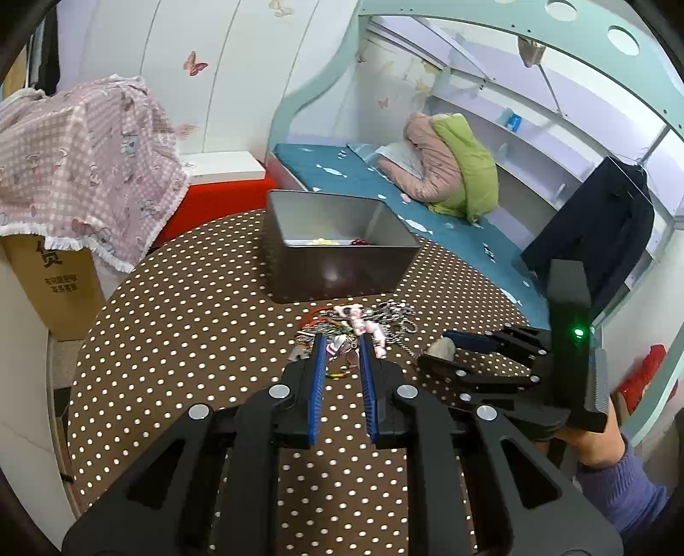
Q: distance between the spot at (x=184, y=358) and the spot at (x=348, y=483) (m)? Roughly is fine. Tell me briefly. About 0.15 meters apart.
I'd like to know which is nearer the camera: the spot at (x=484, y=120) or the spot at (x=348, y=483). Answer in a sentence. The spot at (x=348, y=483) is closest.
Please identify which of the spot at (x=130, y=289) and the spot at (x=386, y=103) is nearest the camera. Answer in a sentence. The spot at (x=130, y=289) is closer to the camera.
